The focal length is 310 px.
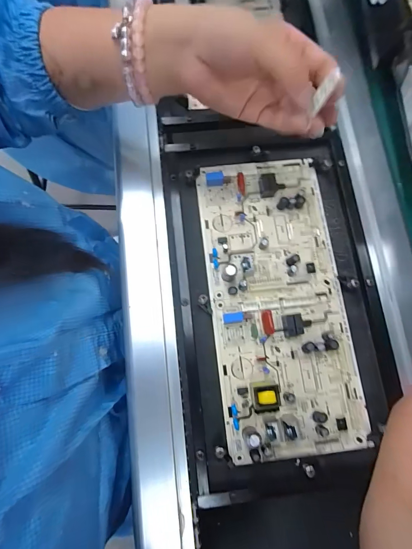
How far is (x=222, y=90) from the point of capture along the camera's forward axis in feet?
0.79

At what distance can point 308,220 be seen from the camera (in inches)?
12.94

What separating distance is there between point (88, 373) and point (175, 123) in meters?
0.27

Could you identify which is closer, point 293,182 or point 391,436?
point 391,436

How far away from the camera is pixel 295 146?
34.4cm

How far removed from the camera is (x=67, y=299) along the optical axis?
24.8 centimetres

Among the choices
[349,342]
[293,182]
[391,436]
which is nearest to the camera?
[391,436]

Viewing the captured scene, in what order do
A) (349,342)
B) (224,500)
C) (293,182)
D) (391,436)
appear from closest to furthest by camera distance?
(391,436) < (224,500) < (349,342) < (293,182)

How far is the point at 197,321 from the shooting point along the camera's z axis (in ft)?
0.99

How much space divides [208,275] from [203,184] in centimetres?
10.0

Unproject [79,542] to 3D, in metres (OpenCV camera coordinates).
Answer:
(-0.082, 0.173, 0.202)

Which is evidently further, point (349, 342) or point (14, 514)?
point (349, 342)

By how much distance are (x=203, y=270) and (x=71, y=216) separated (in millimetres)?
136

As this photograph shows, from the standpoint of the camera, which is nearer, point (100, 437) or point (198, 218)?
point (100, 437)

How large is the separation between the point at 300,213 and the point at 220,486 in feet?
0.87

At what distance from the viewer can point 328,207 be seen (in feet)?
1.10

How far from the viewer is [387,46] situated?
330 millimetres

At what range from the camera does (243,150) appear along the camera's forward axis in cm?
34.0

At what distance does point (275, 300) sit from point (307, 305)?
0.104ft

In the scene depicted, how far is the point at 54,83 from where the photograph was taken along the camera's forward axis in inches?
9.78

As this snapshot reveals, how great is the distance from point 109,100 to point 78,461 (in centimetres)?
28.3

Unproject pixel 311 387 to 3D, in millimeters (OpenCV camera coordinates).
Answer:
(97, 105, 290)

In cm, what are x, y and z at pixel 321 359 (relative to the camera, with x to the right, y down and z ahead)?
(11.0, 8.1, 29.7)
